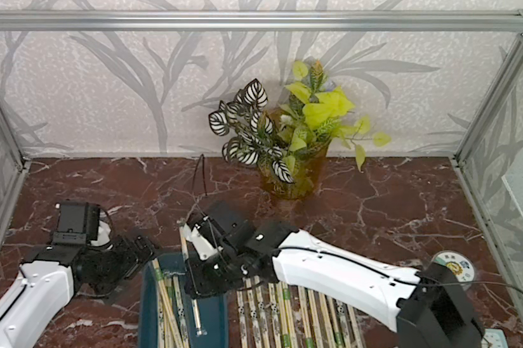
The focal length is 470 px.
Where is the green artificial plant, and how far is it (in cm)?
(310, 114), 97.8 cm
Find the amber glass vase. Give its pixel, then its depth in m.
(306, 167), 1.183 m
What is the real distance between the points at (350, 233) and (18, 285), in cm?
74.6
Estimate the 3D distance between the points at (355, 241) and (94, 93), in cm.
70.7
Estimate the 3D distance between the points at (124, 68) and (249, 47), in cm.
28.8
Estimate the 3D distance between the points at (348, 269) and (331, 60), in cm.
64.6
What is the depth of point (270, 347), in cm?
90.2
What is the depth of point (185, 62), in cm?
106.2
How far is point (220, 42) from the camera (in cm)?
102.3
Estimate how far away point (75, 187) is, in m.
1.169
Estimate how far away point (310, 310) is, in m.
0.950
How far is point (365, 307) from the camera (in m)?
0.551
